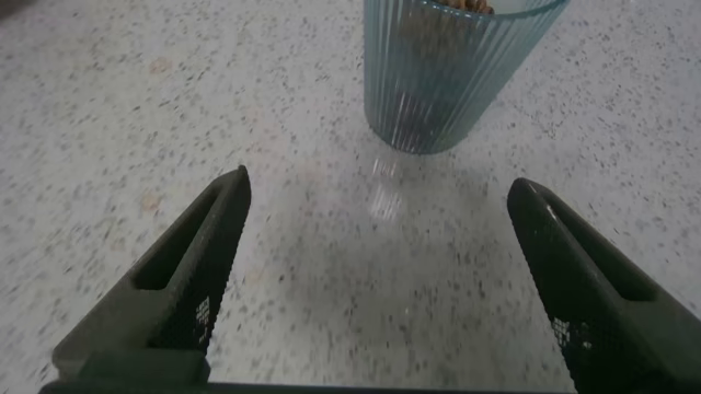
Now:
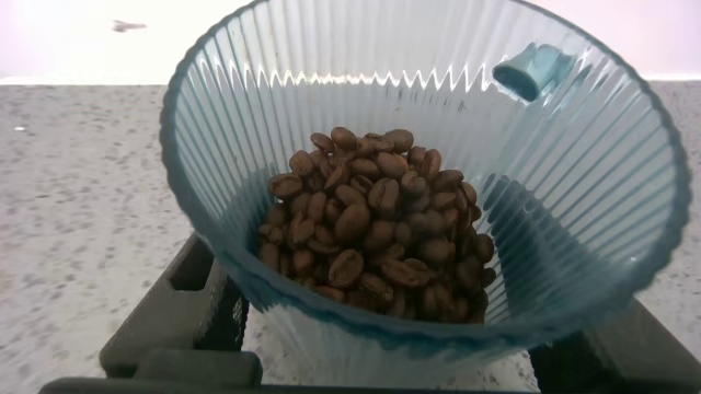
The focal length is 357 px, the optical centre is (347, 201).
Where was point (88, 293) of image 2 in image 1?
[220, 80]
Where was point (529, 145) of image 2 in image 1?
out of view
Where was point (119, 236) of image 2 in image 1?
[240, 48]
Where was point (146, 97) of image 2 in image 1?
out of view
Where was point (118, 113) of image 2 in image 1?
out of view
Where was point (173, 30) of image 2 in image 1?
out of view
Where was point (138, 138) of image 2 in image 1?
out of view
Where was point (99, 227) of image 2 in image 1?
[226, 39]
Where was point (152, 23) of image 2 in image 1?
out of view
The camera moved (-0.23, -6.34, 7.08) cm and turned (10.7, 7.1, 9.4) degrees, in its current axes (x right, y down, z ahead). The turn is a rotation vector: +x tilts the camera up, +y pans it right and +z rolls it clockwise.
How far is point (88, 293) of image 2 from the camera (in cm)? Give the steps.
In image 1: (220, 80)
Lens distortion: small
With the camera's turn undone = (220, 80) rotated by (-10.7, -7.1, -9.4) degrees = (161, 172)
Disparity in y = 172 - 293 = -121 px
Pixels from centre = 172 - 201 = -29 px
Depth = (focal length · move down - pixels from centre · move ahead) / disparity = (357 · (-6.34) - (-29) · 7.08) / (-121) = (-2263.38 - (-205.32)) / (-121) = -2058.06 / (-121) = 17.0 cm
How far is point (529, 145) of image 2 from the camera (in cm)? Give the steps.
In image 1: out of view, so can't triangulate
Depth ≈ 12.0 cm
